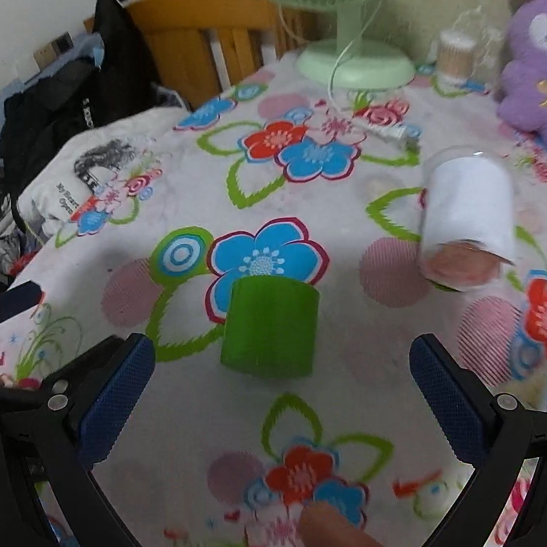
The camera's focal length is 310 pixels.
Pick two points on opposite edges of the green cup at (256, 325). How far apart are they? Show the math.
Real span ≈ 4.8 cm
Edge pixels: (225, 322), (315, 332)
Span in pixels = sqrt((315 - 225)^2 + (332 - 322)^2) = 91 px
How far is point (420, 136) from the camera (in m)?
0.285
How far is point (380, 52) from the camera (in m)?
0.371
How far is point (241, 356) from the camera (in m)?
0.144
